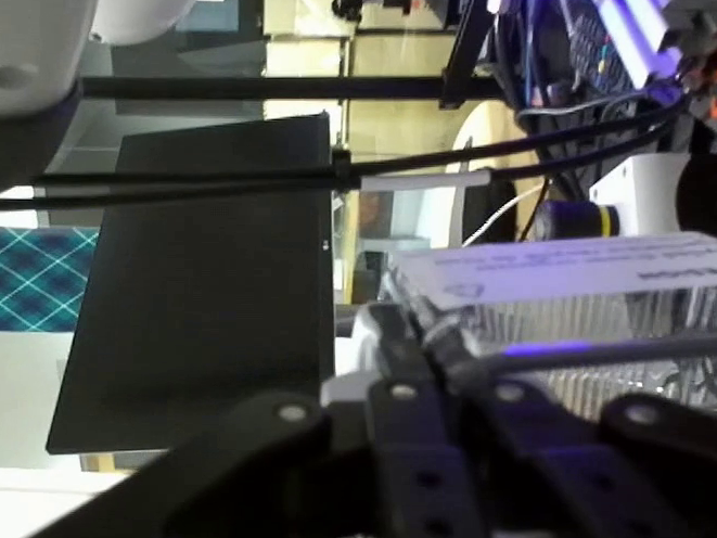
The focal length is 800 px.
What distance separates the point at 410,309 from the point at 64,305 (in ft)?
6.889

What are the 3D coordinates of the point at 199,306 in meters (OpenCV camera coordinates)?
(-0.224, 0.053, 1.098)

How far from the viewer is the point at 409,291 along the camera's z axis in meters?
0.170

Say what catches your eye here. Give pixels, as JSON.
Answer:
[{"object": "clear container", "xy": [618, 272]}]

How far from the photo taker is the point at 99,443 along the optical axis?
0.976m

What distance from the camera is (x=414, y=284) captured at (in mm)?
167

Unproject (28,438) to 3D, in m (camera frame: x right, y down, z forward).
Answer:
(-1.649, 0.852, 3.833)

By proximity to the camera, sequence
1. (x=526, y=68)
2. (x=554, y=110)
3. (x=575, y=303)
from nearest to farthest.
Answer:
1. (x=575, y=303)
2. (x=554, y=110)
3. (x=526, y=68)

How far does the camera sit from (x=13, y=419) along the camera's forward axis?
3.805 m

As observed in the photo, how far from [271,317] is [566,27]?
53.3 cm

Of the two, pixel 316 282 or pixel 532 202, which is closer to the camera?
pixel 532 202

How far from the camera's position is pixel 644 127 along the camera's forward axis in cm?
53.1

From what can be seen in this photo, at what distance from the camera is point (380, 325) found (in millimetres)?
161

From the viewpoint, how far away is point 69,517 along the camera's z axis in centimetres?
9.3

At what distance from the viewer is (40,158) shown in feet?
1.097

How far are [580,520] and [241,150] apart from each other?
1.069 metres

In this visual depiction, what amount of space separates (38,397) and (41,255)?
6.489ft

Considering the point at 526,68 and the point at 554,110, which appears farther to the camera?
the point at 526,68
